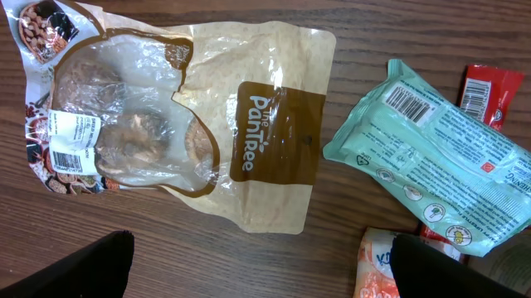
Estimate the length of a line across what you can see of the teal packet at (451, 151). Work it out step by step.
Actual size ≈ 6.7 cm
Edge pixels: (410, 210), (475, 119)
Apparent size = √((475 - 410)² + (210 - 119)²) = 112 px
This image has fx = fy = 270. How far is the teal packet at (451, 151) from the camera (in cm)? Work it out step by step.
Distance = focal length · actual size / apparent size = 270 · 6.7 / 112 = 16.2 cm
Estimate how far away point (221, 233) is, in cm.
22.7
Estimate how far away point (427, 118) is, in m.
0.168
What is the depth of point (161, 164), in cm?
20.3
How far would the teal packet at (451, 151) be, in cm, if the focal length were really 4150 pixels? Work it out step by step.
Distance = focal length · actual size / apparent size = 4150 · 6.7 / 112 = 248.3 cm
